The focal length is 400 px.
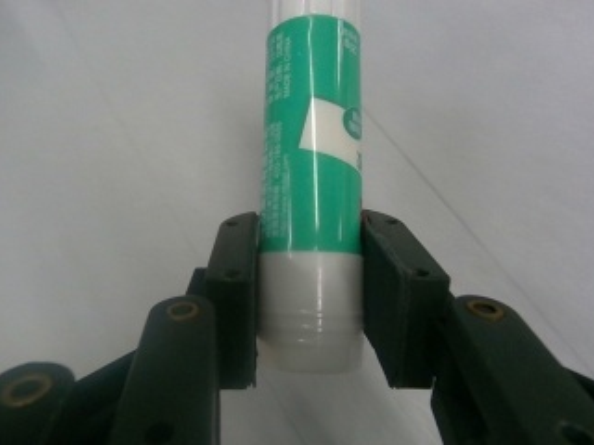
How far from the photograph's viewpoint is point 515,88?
6.49 inches

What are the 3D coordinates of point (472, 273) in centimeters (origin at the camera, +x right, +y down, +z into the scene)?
(6.2, 1.8, 14.7)

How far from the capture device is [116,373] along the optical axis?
63mm

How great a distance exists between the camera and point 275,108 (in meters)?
0.084

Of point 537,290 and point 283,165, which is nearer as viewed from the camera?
point 283,165

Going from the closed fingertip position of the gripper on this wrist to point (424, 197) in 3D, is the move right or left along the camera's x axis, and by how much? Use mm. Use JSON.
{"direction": "right", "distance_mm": 47}

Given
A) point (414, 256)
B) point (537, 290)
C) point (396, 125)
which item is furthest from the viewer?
point (396, 125)

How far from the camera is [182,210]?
0.168 m

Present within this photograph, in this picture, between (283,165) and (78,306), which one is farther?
(78,306)

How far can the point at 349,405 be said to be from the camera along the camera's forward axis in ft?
0.460

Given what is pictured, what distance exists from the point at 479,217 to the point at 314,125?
0.098m

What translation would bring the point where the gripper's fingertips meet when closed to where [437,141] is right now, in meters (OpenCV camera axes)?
(0.053, -0.040, 0.050)

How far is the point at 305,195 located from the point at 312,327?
25mm

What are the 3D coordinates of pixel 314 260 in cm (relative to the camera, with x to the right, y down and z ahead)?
(0.3, 0.7, 7.7)

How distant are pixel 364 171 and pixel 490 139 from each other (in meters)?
0.049

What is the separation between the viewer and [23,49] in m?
0.206

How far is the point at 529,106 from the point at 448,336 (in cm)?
13.0

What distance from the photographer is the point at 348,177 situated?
82mm

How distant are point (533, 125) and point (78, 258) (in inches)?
7.57

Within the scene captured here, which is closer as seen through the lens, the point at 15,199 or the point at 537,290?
the point at 537,290

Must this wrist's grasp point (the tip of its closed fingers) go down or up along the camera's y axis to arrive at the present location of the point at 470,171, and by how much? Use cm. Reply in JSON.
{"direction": "up", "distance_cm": 2.8}

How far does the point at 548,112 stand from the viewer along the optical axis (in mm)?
161

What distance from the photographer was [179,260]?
6.38 inches

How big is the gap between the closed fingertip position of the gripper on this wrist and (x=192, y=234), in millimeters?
69

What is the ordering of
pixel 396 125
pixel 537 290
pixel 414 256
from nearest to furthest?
1. pixel 414 256
2. pixel 537 290
3. pixel 396 125

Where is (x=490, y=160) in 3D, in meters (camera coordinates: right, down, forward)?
(0.074, -0.024, 0.158)

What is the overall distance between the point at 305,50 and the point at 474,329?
0.061 metres
